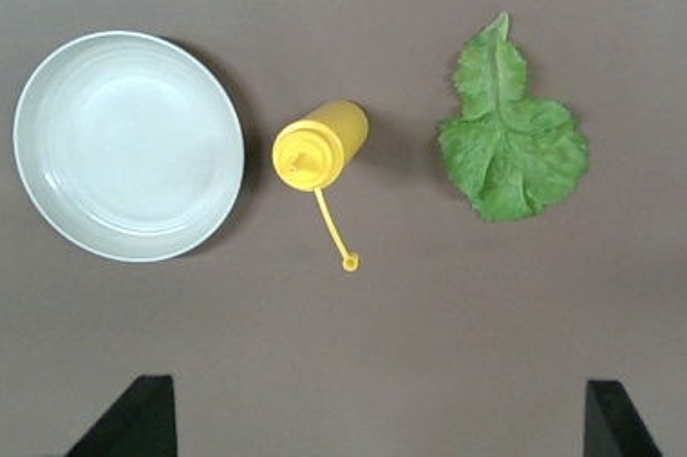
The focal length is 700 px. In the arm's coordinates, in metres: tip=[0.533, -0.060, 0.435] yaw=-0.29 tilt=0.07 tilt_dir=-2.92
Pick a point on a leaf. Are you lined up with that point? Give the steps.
Leaf: at (514, 149)
Where the gripper would land: (444, 139)
Gap right in the picture ≈ 0.058 m
Gap up in the picture ≈ -0.009 m
Picture right, in the arm's axes = (cos(yaw), sin(yaw)) = (cos(-0.29), sin(-0.29)) = (0.958, -0.286)
Picture up, in the arm's axes = (-sin(yaw), cos(yaw)) = (0.286, 0.958)
Move = gap right × picture right + gap up × picture up = 0.058 × (0.958, -0.286) + (-0.009) × (0.286, 0.958) = (0.053, -0.025) m
New position = tip + move = (0.533, -0.060) + (0.053, -0.025) = (0.586, -0.085) m
Length of the move = √(0.053² + (-0.025)²) = 0.059 m
Lined up (within 0.02 m)? 0.059 ≥ 0.02, so no
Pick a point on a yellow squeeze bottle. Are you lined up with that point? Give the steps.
Yellow squeeze bottle: at (313, 149)
Where the gripper would land: (444, 139)
Gap right in the picture ≈ -0.078 m
Gap up in the picture ≈ 0.014 m
Picture right, in the arm's axes = (cos(yaw), sin(yaw)) = (cos(-0.29), sin(-0.29)) = (0.958, -0.286)
Picture up, in the arm's axes = (-sin(yaw), cos(yaw)) = (0.286, 0.958)
Move = gap right × picture right + gap up × picture up = -0.078 × (0.958, -0.286) + 0.014 × (0.286, 0.958) = (-0.071, 0.036) m
New position = tip + move = (0.533, -0.060) + (-0.071, 0.036) = (0.462, -0.024) m
Length of the move = √((-0.071)² + 0.036²) = 0.080 m
Lined up (within 0.02 m)? 0.080 ≥ 0.02, so no
